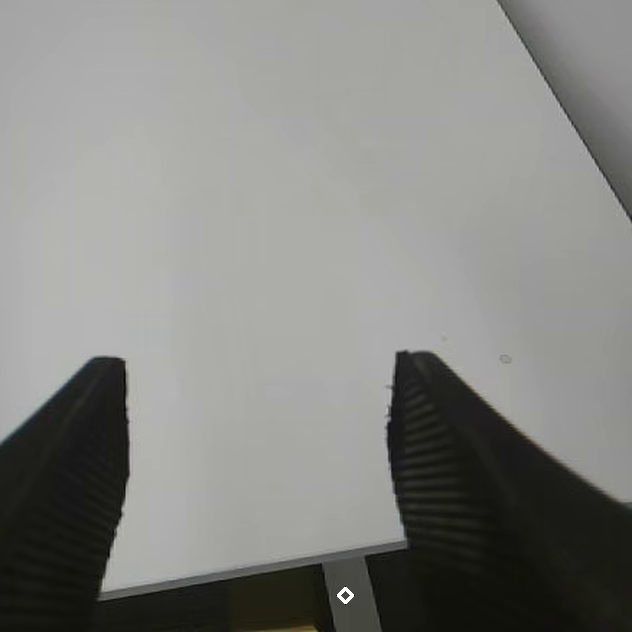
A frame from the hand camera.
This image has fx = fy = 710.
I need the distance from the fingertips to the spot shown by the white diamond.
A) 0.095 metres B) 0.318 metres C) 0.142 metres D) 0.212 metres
B

